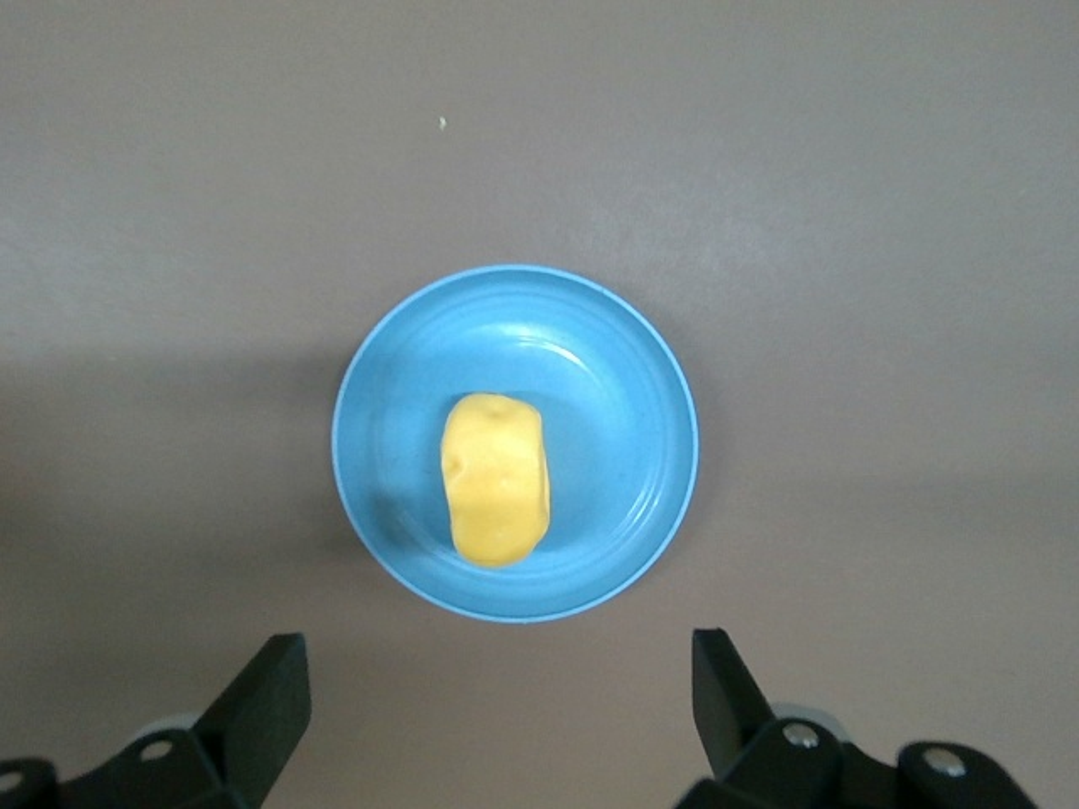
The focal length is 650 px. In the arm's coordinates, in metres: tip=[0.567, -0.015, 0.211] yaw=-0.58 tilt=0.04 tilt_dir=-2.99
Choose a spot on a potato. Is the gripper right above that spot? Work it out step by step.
Potato: at (496, 476)
Where the gripper would land: (529, 478)
Offset right in the image ~ -0.016 m
Offset up in the image ~ 0.003 m
Image right, in the arm's axes = (cos(yaw), sin(yaw)) = (cos(-0.58), sin(-0.58)) = (0.836, -0.548)
Image up, in the arm's axes = (-sin(yaw), cos(yaw)) = (0.548, 0.836)
Move = offset right * image right + offset up * image up = -0.016 * (0.836, -0.548) + 0.003 * (0.548, 0.836) = (-0.012, 0.011) m
Goal = tip + move = (0.567, -0.015) + (-0.012, 0.011) = (0.555, -0.004) m
Distance to move = sqrt((-0.012)**2 + 0.011**2) = 0.016 m
Lined up (within 0.02 m)? 0.016 < 0.02, so yes
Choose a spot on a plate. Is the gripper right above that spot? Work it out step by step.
Plate: at (641, 422)
Where the gripper would land: (529, 478)
Offset right in the image ~ 0.061 m
Offset up in the image ~ 0.022 m
Image right, in the arm's axes = (cos(yaw), sin(yaw)) = (cos(-0.58), sin(-0.58)) = (0.836, -0.548)
Image up, in the arm's axes = (-sin(yaw), cos(yaw)) = (0.548, 0.836)
Move = offset right * image right + offset up * image up = 0.061 * (0.836, -0.548) + 0.022 * (0.548, 0.836) = (0.063, -0.015) m
Goal = tip + move = (0.567, -0.015) + (0.063, -0.015) = (0.630, -0.030) m
Distance to move = sqrt(0.063**2 + (-0.015)**2) = 0.065 m
Lined up (within 0.02 m)? 0.065 >= 0.02, so no
